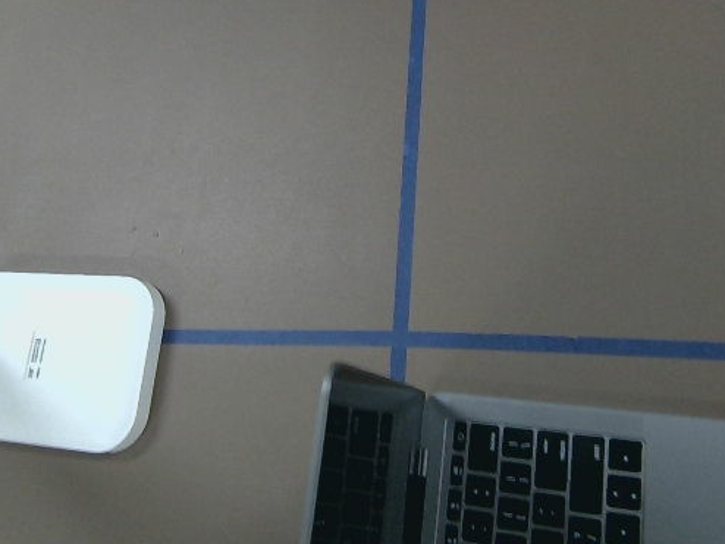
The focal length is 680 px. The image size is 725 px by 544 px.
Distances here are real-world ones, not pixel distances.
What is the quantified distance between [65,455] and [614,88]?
442 mm

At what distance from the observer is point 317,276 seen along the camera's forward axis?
0.453 m

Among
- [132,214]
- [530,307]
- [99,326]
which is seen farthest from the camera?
[132,214]

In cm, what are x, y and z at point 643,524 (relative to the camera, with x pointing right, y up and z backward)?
(14.7, -13.2, -35.8)

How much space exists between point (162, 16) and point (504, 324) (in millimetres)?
369

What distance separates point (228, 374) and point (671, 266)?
0.933 feet

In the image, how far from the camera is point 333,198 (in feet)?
1.519

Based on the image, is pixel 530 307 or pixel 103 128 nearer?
pixel 530 307

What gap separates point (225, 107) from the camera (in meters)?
0.507

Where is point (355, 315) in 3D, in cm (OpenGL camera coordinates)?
(-0.4, -2.8, -43.9)

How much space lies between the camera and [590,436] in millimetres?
374

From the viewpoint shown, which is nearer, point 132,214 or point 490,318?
point 490,318

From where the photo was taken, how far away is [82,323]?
481 mm

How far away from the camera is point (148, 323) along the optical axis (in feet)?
1.543

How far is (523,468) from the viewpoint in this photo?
1.248 feet

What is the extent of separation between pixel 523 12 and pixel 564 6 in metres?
0.027

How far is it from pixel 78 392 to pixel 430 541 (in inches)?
10.16

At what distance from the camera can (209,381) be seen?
1.509 ft

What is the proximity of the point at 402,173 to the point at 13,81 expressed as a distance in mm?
360

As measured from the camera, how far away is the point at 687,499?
1.162 ft

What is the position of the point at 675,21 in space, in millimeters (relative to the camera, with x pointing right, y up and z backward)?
(196, 157, -419)

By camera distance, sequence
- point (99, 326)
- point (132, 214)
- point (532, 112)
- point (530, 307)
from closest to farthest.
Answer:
point (530, 307) → point (532, 112) → point (99, 326) → point (132, 214)

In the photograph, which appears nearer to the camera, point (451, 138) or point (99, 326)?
point (451, 138)
